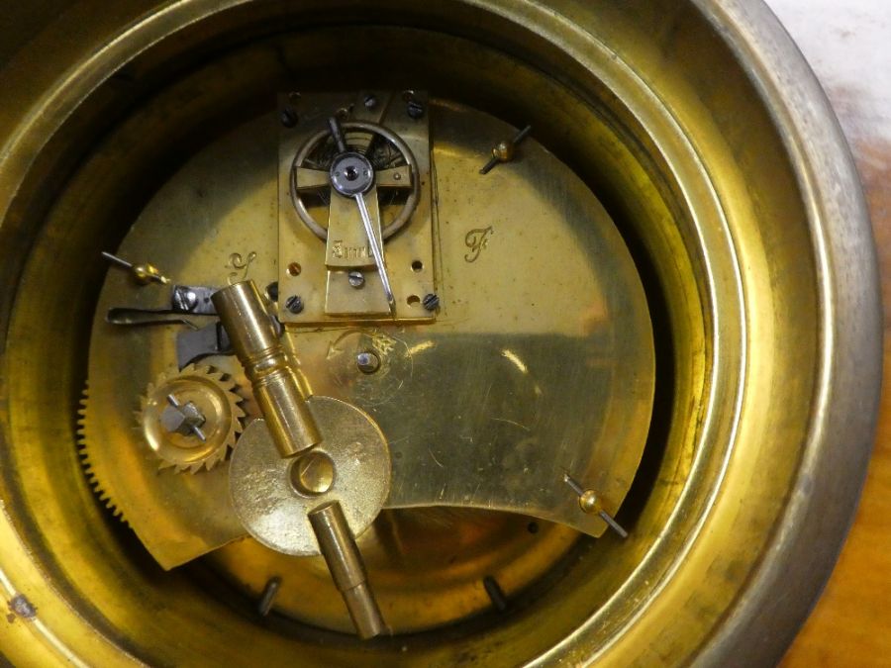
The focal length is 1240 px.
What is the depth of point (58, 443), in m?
0.17
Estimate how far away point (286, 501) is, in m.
0.16
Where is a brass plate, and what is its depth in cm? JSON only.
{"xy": [439, 380], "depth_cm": 18.0}
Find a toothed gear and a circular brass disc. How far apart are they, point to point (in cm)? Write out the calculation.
Toothed gear: pixel (191, 418), depth ≈ 17.3 cm
Circular brass disc: pixel (292, 506), depth ≈ 15.9 cm
Difference in the image plane ≈ 1.9 cm
Depth difference = 17.3 - 15.9 = 1.4 cm
Total distance = sqrt(difference in the image plane^2 + depth difference^2) = sqrt(1.9^2 + 1.4^2) = 2.4 cm
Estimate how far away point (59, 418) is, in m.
0.18
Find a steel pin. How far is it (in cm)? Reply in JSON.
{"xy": [593, 505], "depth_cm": 17.4}
